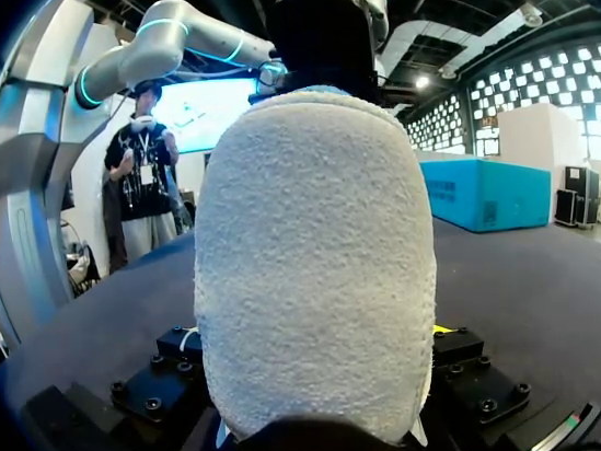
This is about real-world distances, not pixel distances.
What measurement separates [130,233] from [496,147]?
22.026 ft

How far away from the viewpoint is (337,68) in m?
0.136

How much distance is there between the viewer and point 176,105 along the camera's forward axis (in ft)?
5.268

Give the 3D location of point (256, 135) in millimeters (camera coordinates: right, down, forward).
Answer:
(-11, -22, 53)

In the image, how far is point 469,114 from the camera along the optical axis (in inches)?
178.84

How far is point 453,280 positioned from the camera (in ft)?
0.651

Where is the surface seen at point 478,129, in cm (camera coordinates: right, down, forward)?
(460.9, -261.3, 433.2)

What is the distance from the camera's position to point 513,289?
15.1 cm

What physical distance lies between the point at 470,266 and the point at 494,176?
23.6 centimetres

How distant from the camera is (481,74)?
362.7 centimetres

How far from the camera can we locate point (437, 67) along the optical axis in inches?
175.25

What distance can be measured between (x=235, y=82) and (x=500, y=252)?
214.9 centimetres

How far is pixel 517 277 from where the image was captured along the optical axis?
0.169 meters

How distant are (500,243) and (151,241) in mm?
1633

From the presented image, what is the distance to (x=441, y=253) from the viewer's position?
27.6 cm

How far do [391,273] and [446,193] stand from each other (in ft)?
1.676

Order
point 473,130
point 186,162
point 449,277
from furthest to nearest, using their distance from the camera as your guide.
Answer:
1. point 473,130
2. point 186,162
3. point 449,277

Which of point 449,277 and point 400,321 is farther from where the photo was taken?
point 449,277

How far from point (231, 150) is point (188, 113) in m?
2.093

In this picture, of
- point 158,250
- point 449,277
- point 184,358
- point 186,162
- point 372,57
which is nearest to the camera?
point 184,358

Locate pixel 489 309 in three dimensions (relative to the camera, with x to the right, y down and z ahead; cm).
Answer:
(16.0, 7.1, 13.7)

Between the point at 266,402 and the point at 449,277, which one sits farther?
the point at 449,277
